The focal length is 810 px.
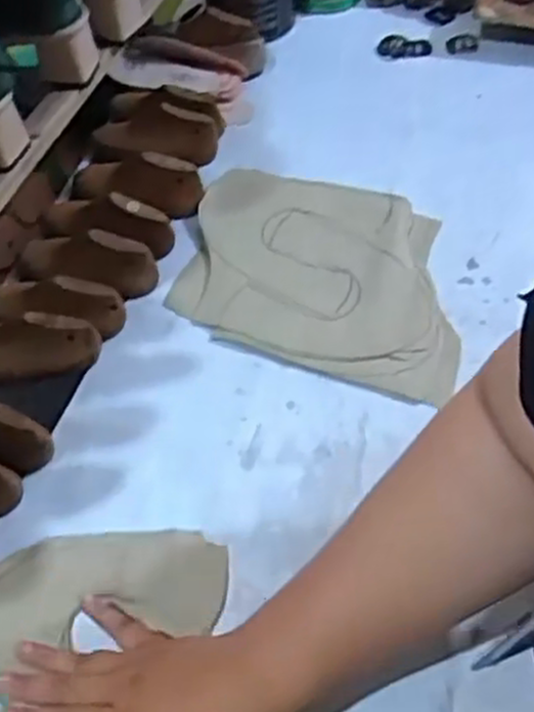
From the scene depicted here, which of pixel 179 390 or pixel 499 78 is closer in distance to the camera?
pixel 179 390

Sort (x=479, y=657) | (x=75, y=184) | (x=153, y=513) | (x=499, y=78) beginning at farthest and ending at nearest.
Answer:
(x=499, y=78) > (x=75, y=184) > (x=153, y=513) > (x=479, y=657)

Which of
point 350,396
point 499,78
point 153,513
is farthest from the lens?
point 499,78

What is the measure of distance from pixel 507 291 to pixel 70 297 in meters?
0.385

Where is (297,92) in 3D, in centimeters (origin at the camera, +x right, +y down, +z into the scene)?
(3.2, -29.7, 92.3)

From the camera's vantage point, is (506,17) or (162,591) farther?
(506,17)

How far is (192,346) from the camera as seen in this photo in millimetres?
718

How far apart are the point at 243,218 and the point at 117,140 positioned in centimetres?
17.8

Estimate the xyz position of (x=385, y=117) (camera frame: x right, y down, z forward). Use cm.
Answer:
(12.6, -26.1, 90.7)

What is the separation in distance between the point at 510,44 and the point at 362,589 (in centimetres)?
68.4

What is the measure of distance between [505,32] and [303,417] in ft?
1.759

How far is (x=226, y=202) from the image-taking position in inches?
31.62

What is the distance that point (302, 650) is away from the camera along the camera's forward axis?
1.587ft

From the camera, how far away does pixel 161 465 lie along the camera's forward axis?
0.648 meters

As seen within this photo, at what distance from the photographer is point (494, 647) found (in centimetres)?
56.4

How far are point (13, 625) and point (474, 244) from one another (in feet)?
1.719

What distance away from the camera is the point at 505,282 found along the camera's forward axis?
2.465 feet

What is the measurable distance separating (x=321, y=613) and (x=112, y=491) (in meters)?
0.214

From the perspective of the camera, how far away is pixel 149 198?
0.771m

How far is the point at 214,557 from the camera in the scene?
0.604m

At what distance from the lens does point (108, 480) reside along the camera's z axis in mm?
639

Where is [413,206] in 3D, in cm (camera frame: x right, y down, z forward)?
(14.0, -14.5, 80.7)

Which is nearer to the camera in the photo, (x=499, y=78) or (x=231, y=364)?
(x=231, y=364)
